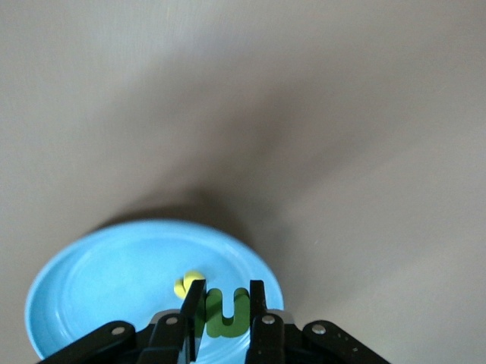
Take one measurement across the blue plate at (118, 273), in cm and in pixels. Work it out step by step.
True span ≈ 16.7 cm
Edges: (26, 302), (256, 255)
Span in pixels = √((256 - 26)² + (302 - 255)²) = 235 px
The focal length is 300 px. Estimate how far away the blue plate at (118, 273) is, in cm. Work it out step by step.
Depth = focal length × true span / span in pixels = 300 × 16.7 / 235 = 21.3 cm
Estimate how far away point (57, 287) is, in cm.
22.4
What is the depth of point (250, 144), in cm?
20.9
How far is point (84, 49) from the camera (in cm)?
17.1
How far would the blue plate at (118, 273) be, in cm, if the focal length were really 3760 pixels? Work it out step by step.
Depth = focal length × true span / span in pixels = 3760 × 16.7 / 235 = 267.2 cm
